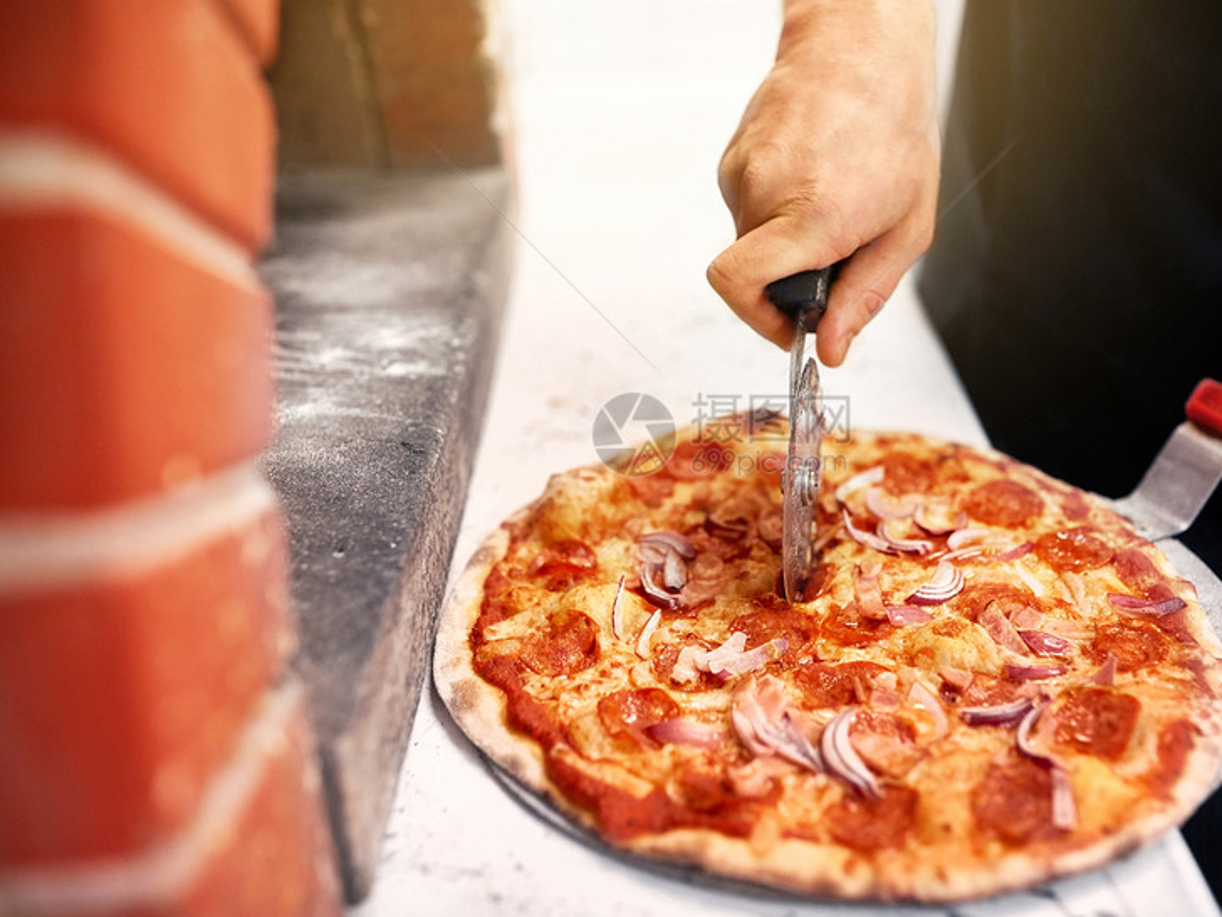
| the pizza cutter @ column 801, row 424 depth (from camera) (cm) | 55 |
